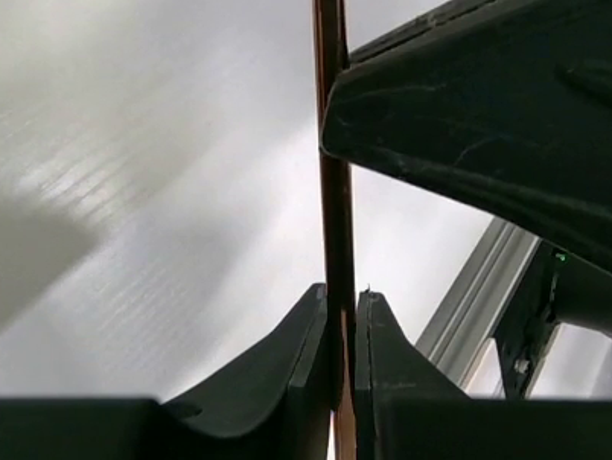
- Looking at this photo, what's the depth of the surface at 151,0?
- 162 mm, roughly.
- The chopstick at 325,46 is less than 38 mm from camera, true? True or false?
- false
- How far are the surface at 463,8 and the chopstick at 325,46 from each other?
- Estimated: 21 mm.
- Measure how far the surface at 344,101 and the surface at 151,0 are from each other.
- Best guess: 98 mm.
